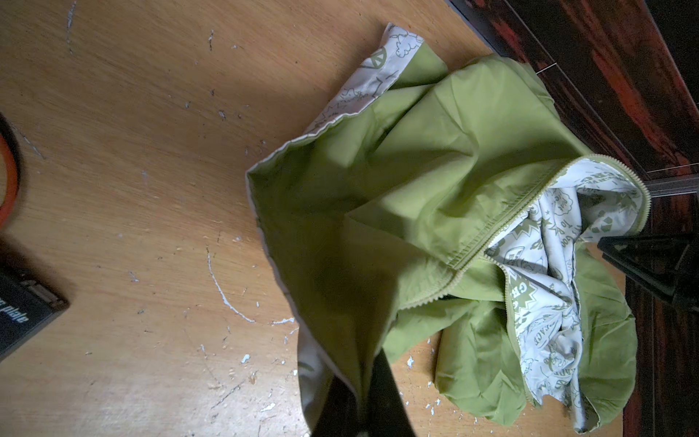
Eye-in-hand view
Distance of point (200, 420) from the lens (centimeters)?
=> 18.7
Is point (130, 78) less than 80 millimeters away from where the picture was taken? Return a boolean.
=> False
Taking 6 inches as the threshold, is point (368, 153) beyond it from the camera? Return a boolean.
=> True
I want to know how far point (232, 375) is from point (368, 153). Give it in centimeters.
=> 22.8
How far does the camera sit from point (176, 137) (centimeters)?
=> 19.4
